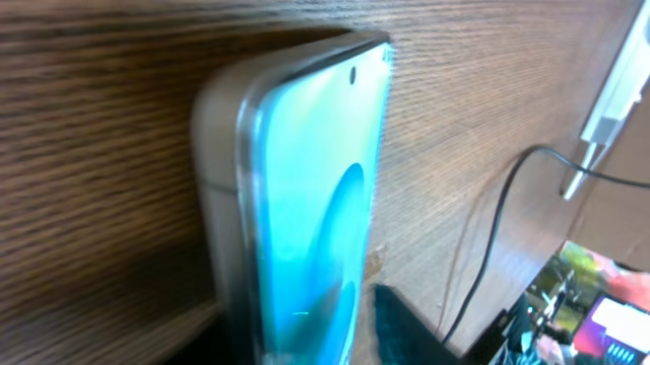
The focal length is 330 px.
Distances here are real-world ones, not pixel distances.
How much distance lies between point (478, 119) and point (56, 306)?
18.0cm

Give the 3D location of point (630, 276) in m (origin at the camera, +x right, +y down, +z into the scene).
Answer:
(1.712, 0.520, 1.831)

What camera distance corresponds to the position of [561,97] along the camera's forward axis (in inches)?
10.15

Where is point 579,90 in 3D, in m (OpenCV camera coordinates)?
(0.224, -0.082, 0.287)

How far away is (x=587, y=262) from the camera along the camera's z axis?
193.1 cm

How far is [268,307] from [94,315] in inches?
1.52

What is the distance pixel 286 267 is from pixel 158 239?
29 mm

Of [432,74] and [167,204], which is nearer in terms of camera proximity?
[167,204]

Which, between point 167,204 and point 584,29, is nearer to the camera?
point 167,204

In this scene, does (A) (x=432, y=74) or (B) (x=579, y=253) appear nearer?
(A) (x=432, y=74)

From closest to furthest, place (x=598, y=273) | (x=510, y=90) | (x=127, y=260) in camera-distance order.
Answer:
(x=127, y=260), (x=510, y=90), (x=598, y=273)

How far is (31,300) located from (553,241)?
0.732 metres

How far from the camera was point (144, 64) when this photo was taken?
5.8cm

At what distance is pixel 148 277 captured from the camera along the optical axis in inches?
2.97

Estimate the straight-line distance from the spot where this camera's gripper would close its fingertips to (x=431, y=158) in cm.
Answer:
8.7

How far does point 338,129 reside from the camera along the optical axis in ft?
0.244

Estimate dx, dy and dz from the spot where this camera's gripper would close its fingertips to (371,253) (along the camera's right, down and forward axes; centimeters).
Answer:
(2.1, -0.3, 5.1)

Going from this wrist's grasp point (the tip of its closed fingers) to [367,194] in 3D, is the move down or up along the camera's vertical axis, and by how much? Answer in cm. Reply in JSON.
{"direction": "up", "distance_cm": 3.0}

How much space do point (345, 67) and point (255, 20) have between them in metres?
0.021

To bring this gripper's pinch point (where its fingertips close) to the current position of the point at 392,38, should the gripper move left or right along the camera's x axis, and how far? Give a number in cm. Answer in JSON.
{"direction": "right", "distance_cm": 2.2}

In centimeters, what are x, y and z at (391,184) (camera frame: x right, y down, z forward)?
(2.7, 0.0, 13.5)

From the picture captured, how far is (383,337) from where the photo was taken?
0.082m

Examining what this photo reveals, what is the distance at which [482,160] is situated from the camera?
198 millimetres

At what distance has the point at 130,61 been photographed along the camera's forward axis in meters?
0.056

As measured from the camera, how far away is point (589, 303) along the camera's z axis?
1873mm

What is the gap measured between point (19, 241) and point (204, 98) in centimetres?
4.1

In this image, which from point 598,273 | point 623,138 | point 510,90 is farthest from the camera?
point 598,273
